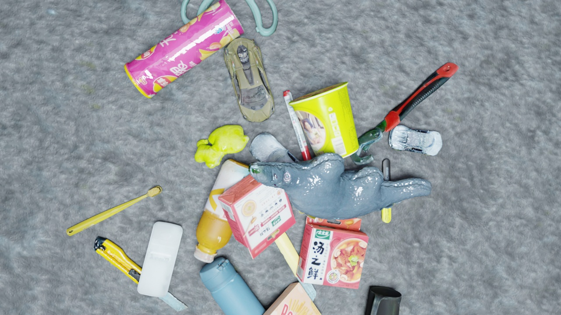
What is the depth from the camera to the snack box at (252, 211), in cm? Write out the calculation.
Edge pixels: (233, 185), (278, 237)
Actual size across the line of sight ≈ 12.2 cm
Size in pixels = sqrt((278 - 233)^2 + (237 - 185)^2) = 69 px
Focal length ≈ 400 px
Distance from the camera = focal length * actual size / size in pixels = 400 * 12.2 / 69 = 70.7 cm
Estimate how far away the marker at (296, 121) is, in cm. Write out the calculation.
Edge pixels: (285, 90), (307, 159)
Actual size across the line of sight ≈ 13.9 cm
Size in pixels = sqrt((307 - 285)^2 + (159 - 90)^2) = 72 px
Distance from the camera = focal length * actual size / size in pixels = 400 * 13.9 / 72 = 77.2 cm
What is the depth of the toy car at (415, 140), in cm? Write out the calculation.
Edge pixels: (388, 135), (442, 145)
Actual size across the line of sight ≈ 10.5 cm
Size in pixels = sqrt((442 - 388)^2 + (145 - 135)^2) = 55 px
Distance from the camera = focal length * actual size / size in pixels = 400 * 10.5 / 55 = 76.4 cm
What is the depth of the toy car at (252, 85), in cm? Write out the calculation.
Edge pixels: (237, 38), (260, 121)
Actual size across the line of sight ≈ 16.1 cm
Size in pixels = sqrt((260 - 237)^2 + (121 - 38)^2) = 86 px
Distance from the camera = focal length * actual size / size in pixels = 400 * 16.1 / 86 = 74.9 cm
